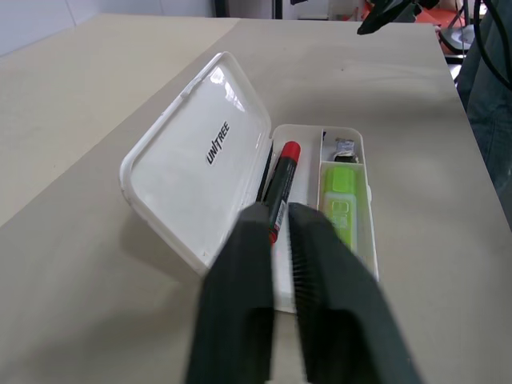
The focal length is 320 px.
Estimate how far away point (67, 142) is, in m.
0.341
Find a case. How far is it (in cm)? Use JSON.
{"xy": [194, 170], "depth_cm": 19.8}
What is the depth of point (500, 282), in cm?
19.1
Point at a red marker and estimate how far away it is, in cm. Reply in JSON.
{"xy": [280, 186], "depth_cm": 25.2}
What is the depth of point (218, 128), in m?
0.240
